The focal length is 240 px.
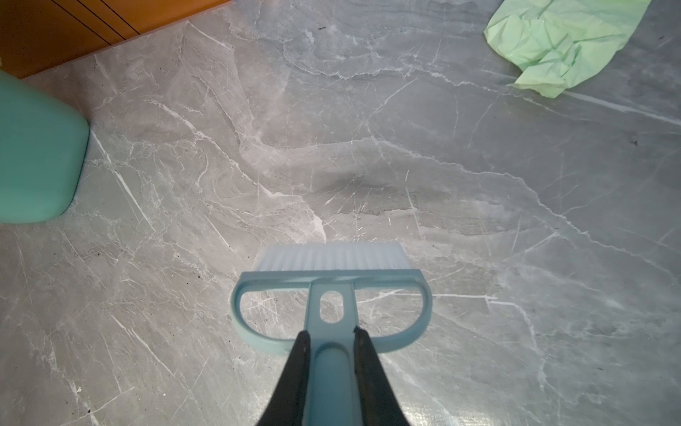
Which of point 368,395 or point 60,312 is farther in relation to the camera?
point 60,312

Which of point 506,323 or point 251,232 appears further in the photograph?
point 251,232

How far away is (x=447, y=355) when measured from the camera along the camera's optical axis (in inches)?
8.15

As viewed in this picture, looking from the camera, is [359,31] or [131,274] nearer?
[359,31]

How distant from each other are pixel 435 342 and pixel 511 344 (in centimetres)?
5.9

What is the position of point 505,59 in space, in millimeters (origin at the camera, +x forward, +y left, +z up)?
(243, -177, 139)

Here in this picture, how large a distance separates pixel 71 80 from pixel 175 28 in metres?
0.24

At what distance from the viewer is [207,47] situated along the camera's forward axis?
14.31 inches

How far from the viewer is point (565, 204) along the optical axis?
206mm

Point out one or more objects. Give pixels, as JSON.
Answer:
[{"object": "brush", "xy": [332, 258]}]

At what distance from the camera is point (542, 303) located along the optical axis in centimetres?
19.6

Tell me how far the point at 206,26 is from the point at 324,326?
45.9cm

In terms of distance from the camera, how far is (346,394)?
64 millimetres

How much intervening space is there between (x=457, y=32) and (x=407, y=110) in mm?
98

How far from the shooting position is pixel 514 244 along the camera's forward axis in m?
0.21

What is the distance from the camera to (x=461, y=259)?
21.8 cm

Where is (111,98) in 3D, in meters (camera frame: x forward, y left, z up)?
(0.401, 0.370, 0.169)

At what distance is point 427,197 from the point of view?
237 millimetres
